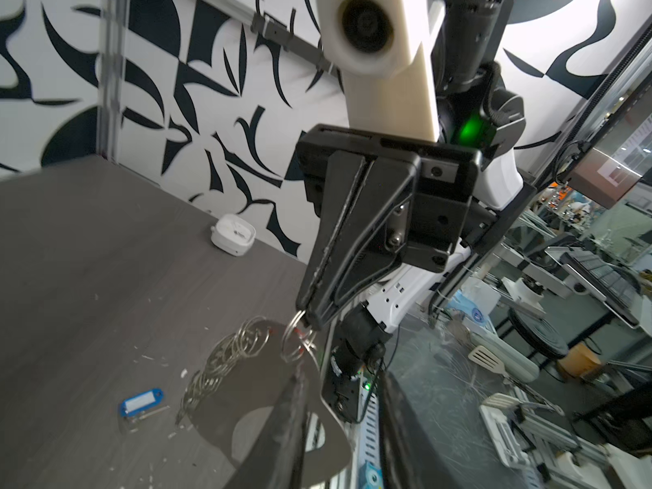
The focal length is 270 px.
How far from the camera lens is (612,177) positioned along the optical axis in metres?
0.534

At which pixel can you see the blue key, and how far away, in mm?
(142,402), 390 mm

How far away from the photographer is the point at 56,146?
666mm

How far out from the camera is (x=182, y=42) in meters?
0.642

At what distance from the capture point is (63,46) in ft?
1.928

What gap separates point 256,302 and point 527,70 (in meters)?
0.732

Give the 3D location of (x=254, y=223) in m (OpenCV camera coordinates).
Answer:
(-0.207, -0.061, 0.822)

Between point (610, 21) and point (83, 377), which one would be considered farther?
point (610, 21)

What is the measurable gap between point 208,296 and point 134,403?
0.204 m

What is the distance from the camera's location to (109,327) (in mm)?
446

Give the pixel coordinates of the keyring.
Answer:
[227, 359]

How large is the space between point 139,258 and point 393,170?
0.591 meters

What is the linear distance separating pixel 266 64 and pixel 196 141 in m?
0.274

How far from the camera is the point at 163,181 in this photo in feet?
2.671

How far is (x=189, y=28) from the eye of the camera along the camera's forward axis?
0.625m

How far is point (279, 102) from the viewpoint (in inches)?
25.91

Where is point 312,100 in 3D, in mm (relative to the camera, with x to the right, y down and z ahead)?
(-30, -322, 640)

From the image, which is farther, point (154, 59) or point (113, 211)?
point (154, 59)

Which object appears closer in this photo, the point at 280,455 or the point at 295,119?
the point at 280,455
